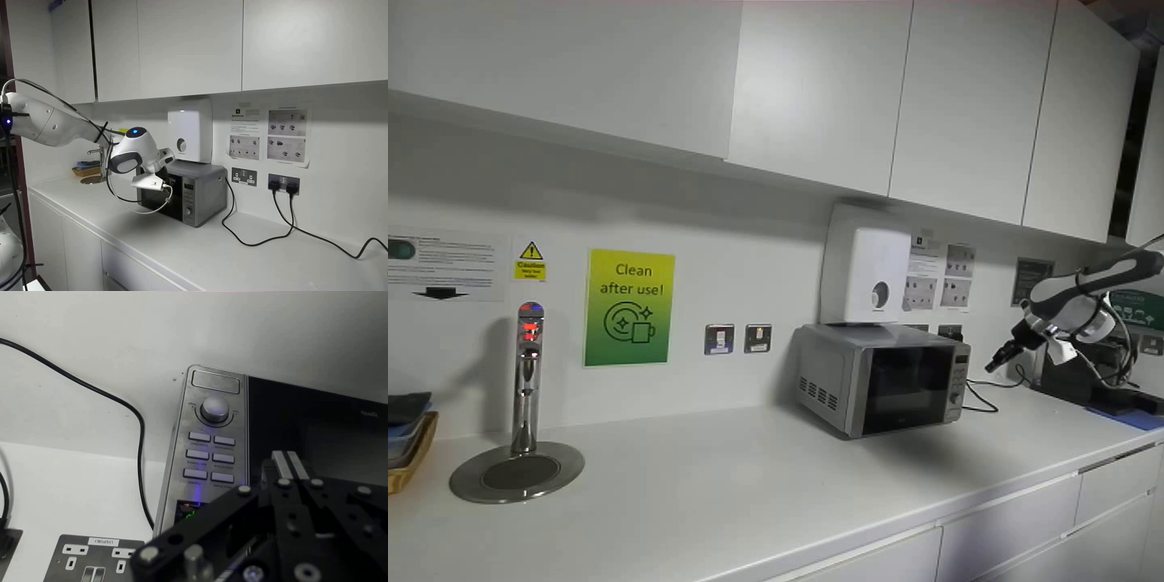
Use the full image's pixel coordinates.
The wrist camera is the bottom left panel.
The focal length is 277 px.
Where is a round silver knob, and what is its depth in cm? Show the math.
Location: (215, 409)
Endpoints: (201, 406), (229, 412)
Span in pixels = √((229 − 201)² + (412 − 406)²) = 29 px
Actual span ≈ 3.1 cm
Depth = focal length × actual span / span in pixels = 277 × 3.1 / 29 = 29.6 cm
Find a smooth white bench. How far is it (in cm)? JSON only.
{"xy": [57, 408], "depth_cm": 45.6}
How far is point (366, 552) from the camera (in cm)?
7.8
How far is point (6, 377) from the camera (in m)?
0.402
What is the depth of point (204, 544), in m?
0.093
